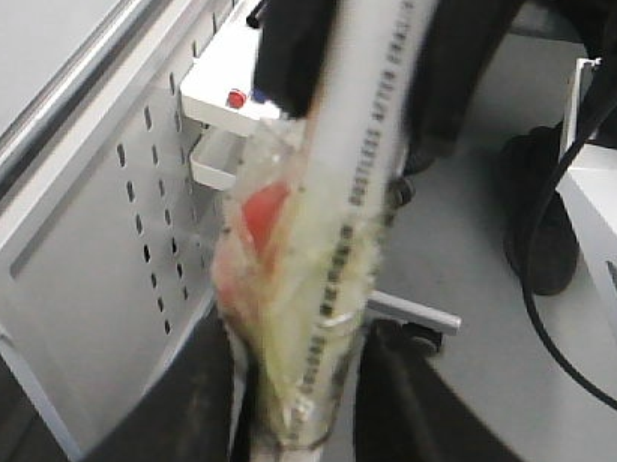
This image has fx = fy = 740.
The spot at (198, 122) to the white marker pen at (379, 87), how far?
Estimated: 22.8 in.
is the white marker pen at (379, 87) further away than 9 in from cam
No.
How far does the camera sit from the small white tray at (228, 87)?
Approximately 23.9 in.
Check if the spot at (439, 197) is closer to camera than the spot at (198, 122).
No.
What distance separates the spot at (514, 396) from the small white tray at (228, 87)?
That's roughly 31.0 in.
